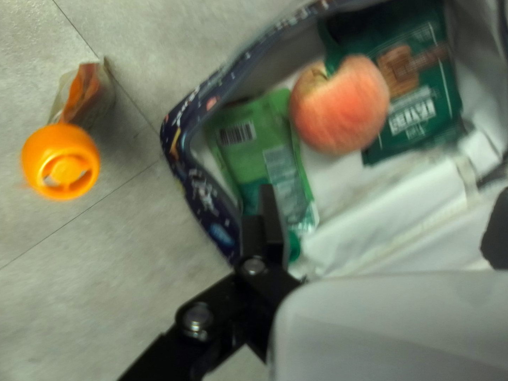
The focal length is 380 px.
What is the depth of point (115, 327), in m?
0.405
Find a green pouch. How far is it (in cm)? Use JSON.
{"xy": [392, 32], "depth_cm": 29.3}
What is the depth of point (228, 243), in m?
0.323
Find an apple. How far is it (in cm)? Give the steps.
Pixel: (340, 102)
Opposite edges: (291, 116), (389, 95)
Apparent size = sqrt((389 - 291)^2 + (116 - 95)^2) = 100 px
Real size: about 7.2 cm
Distance = focal length * real size / apparent size = 380 * 7.2 / 100 = 27.4 cm
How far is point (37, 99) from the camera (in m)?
0.300
